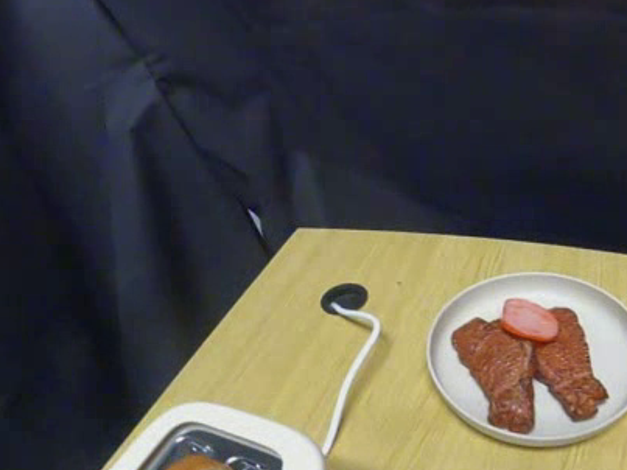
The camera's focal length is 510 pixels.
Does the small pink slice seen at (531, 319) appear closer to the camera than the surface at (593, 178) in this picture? yes
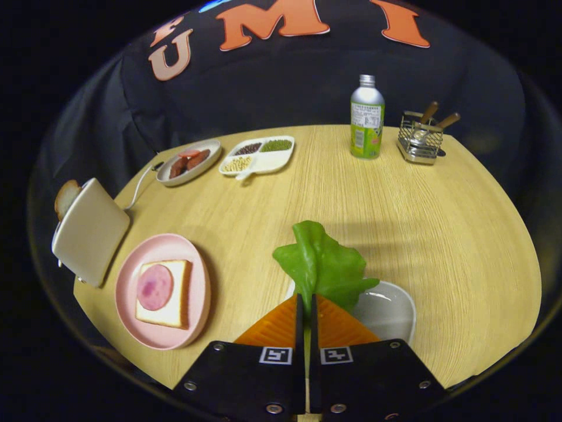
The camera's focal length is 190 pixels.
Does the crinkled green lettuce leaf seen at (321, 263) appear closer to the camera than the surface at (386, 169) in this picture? yes
